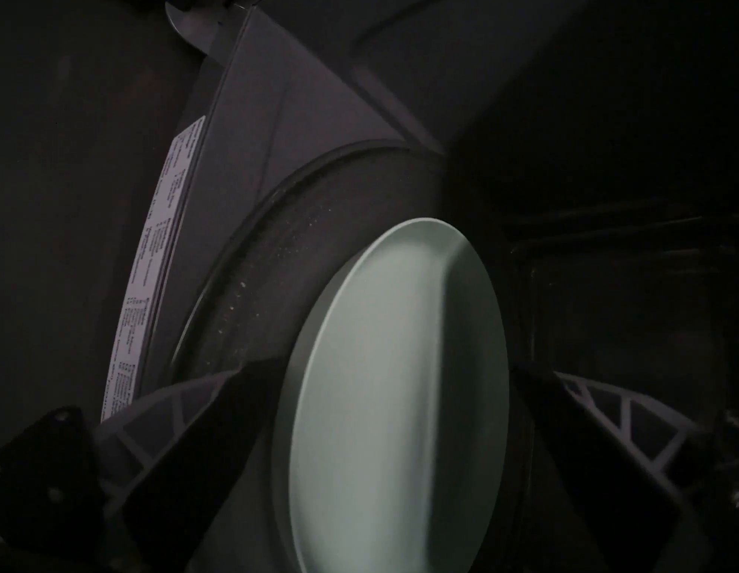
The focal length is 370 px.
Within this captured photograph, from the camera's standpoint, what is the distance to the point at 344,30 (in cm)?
15.0

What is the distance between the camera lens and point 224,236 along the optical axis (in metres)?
0.13

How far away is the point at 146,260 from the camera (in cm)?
12.3

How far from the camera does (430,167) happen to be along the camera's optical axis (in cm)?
21.4

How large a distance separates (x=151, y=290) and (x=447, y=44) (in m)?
0.16

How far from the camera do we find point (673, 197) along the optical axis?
248mm

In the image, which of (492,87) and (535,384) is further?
(492,87)

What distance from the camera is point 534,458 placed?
318mm

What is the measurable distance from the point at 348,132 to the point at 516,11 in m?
0.09

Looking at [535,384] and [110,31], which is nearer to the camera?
[535,384]

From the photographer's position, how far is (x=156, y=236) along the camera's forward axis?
4.82 inches

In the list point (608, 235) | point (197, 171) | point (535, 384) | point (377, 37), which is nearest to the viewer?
point (535, 384)

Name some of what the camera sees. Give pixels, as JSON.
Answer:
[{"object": "mint-green plate", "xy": [395, 430]}]

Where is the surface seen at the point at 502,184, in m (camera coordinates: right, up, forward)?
(0.101, 0.078, 0.268)

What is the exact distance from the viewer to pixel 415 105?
19.5cm

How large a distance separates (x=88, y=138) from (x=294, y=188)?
0.275ft

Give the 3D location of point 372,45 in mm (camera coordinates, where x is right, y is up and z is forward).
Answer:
(0, 111, 157)

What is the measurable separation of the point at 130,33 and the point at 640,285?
0.41 m
